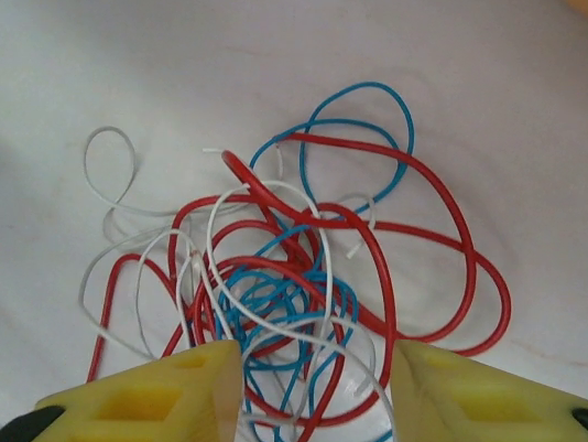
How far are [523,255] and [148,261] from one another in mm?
164

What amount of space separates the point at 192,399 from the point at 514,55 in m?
0.155

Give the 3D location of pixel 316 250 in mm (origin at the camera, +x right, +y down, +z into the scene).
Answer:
(9, 12, 177)

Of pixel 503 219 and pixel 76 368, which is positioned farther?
pixel 76 368

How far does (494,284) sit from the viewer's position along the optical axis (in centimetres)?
16.2

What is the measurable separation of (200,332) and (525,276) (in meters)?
0.132

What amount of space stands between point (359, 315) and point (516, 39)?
0.396ft

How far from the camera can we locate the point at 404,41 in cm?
16.5

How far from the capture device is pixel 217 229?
0.200 metres

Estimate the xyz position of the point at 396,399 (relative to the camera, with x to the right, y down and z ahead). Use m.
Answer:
(0.021, 0.037, 0.090)

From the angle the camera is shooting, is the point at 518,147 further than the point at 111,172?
No

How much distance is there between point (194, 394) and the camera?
0.070 m

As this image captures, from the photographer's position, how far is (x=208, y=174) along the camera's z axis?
0.199 meters

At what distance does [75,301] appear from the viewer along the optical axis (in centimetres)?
23.3

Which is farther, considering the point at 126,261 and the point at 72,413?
the point at 126,261

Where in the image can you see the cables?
(291,273)

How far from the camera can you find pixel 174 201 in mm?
207

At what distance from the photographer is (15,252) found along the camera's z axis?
24.4cm
